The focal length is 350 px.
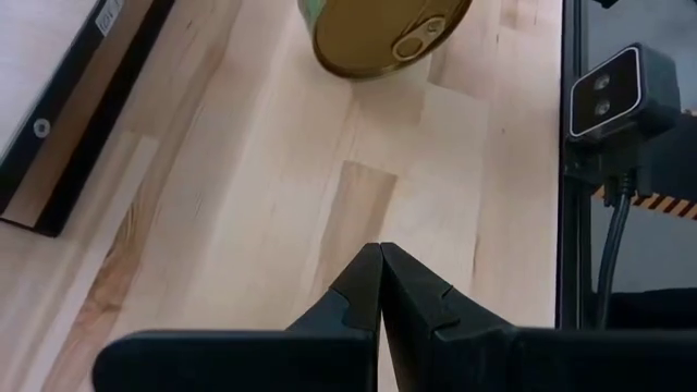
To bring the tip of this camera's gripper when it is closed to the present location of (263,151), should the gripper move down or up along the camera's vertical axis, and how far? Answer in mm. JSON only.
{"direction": "up", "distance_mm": 44}

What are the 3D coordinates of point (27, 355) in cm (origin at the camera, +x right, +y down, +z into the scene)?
(-13.2, 6.4, 14.3)

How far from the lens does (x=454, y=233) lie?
19.4 centimetres

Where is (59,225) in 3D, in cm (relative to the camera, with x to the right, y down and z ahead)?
(-13.2, 1.2, 15.8)

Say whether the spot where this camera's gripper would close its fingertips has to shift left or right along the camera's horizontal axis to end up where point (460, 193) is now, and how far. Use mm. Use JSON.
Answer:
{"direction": "right", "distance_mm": 53}

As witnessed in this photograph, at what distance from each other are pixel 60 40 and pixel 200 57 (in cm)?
6.9

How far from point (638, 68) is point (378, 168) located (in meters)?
0.148

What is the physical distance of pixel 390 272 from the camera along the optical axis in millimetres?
84

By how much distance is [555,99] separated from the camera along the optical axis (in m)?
0.238

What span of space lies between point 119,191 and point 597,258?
10.15 inches

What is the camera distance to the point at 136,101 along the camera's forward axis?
18.3 centimetres

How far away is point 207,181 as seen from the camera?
0.178 meters

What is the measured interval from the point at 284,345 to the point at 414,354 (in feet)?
0.139

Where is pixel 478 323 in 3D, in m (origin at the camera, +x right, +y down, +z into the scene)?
(0.022, 0.021, 0.059)

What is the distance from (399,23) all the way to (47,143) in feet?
0.560

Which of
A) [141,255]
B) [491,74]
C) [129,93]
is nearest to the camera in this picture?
[141,255]

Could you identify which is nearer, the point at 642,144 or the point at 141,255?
the point at 141,255

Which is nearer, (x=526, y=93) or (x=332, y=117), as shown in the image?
(x=332, y=117)

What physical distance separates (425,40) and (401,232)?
0.106 meters

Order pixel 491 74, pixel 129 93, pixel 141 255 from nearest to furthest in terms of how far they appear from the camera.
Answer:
pixel 141 255
pixel 129 93
pixel 491 74

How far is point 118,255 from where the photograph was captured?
16.0cm

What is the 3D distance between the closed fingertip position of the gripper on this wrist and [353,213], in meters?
0.079

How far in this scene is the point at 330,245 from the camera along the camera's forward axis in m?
0.180

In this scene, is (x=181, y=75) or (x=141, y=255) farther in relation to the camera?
(x=181, y=75)

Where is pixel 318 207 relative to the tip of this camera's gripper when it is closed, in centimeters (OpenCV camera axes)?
(-2.7, -1.5, 7.5)

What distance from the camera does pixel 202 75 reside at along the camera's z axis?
0.638ft

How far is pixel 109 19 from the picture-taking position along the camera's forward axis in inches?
6.06
